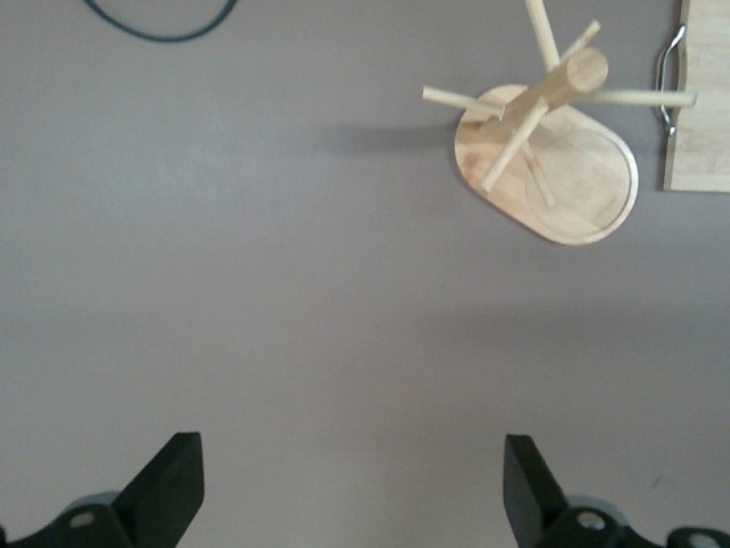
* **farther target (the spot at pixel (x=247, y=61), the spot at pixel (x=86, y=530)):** The spot at pixel (x=247, y=61).
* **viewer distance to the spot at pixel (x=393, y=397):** 61.9 centimetres.
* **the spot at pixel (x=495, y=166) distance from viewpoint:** 32.4 centimetres.
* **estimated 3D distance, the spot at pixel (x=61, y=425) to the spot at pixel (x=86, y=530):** 63.7 centimetres.
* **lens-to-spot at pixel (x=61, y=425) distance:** 63.9 centimetres.
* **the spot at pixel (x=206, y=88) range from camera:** 57.6 centimetres.
